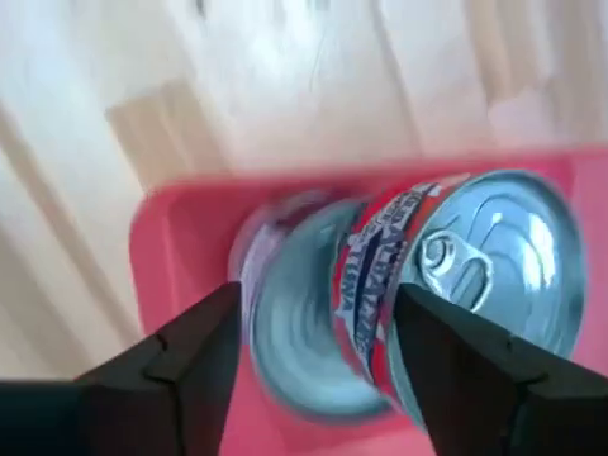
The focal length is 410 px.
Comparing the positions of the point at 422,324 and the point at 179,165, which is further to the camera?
the point at 179,165

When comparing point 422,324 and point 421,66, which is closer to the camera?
point 422,324

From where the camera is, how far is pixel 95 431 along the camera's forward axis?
3.7cm

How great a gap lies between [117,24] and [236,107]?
5.8 centimetres

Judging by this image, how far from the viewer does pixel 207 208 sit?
192 millimetres

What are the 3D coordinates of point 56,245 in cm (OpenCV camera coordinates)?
(-11.0, 0.8, 17.6)

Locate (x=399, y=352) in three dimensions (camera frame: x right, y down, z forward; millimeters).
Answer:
(25, 32, 108)

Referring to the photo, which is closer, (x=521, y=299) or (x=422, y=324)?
(x=422, y=324)

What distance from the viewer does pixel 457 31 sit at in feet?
0.69

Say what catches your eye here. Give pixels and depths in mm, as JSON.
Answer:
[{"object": "red-labelled can", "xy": [446, 285], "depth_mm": 123}]

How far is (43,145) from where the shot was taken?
0.544ft

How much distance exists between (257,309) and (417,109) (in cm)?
13.6

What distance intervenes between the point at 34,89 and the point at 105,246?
0.233 ft

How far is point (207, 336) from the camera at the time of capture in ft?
0.24

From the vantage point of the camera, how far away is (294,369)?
0.14m

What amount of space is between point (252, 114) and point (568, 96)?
0.587 feet

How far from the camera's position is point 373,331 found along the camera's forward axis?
0.11 meters

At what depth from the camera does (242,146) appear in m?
0.19
